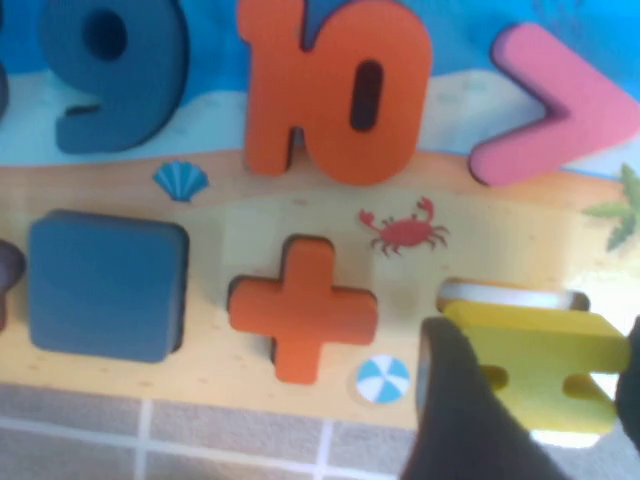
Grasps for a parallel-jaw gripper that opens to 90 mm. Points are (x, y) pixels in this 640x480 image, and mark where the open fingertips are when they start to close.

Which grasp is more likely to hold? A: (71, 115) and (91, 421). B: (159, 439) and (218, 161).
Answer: A

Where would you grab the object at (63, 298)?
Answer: [[119, 414], [140, 141]]

